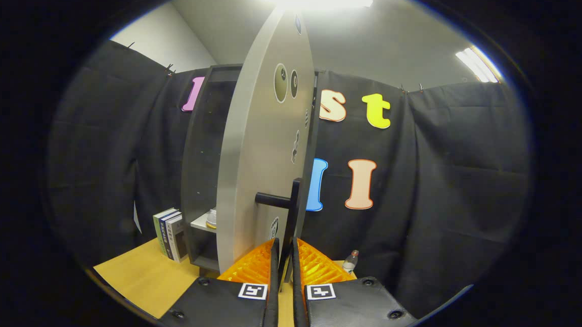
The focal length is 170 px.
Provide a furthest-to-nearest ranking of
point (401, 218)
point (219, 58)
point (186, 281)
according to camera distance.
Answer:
point (219, 58) > point (401, 218) > point (186, 281)

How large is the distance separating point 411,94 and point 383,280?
158.5 centimetres

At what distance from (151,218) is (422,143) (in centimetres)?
186.3

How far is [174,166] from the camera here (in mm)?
818

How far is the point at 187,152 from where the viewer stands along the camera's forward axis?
0.461 m

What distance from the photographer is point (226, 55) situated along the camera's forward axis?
1693 millimetres

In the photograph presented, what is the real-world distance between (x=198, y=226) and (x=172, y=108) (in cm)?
89.3

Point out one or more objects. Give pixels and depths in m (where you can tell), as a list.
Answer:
- small plastic bottle [350,261]: 0.447 m
- low shelf [203,222]: 0.499 m
- grey shoe cabinet [203,152]
- black bar handle [290,208]

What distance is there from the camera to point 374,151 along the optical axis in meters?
0.867

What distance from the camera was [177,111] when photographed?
833mm

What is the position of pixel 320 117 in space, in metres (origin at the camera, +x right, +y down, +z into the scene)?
(0.165, -0.296, 0.883)

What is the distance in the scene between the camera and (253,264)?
3.65 inches

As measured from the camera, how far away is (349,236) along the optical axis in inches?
32.87

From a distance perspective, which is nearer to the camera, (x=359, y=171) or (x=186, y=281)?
(x=186, y=281)

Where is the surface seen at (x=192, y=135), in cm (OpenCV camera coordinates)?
(-32.1, -11.1, 47.3)

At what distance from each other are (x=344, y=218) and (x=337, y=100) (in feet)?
2.554

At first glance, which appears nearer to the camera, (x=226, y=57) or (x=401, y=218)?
(x=401, y=218)

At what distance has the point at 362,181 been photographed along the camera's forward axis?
85.5cm
